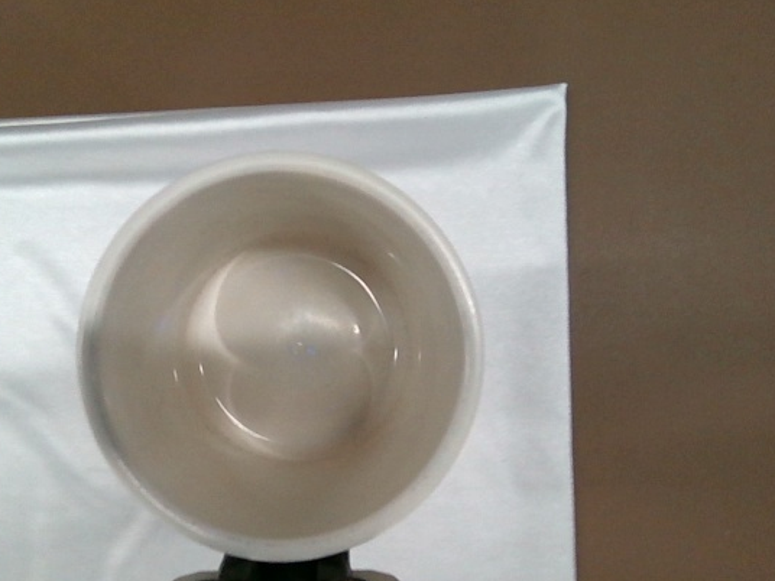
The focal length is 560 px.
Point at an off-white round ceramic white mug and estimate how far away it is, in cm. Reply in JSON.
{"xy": [278, 341], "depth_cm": 20.4}
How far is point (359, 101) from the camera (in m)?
0.335
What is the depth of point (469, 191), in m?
0.332
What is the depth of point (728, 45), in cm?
31.9
